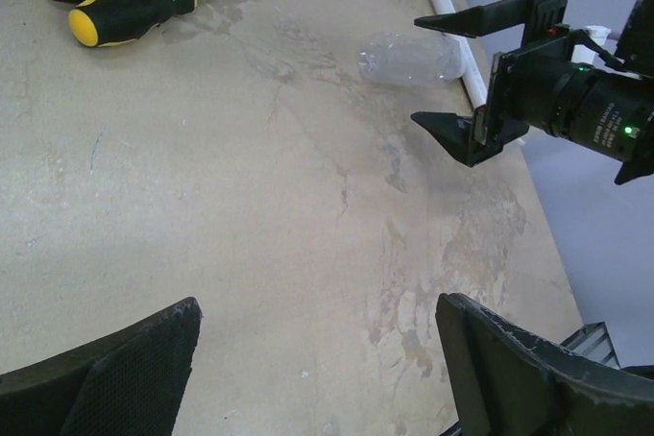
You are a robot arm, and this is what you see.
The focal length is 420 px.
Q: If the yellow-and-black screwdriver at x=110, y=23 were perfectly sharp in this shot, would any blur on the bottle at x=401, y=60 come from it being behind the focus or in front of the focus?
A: Behind the focus.
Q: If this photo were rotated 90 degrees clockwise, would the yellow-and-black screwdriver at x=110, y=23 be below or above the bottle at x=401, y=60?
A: Above.
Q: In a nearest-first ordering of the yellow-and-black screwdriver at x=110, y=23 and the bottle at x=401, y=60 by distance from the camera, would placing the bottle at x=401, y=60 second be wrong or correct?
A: Correct.
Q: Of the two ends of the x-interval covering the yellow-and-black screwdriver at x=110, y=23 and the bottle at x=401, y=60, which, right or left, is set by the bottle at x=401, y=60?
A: Right.
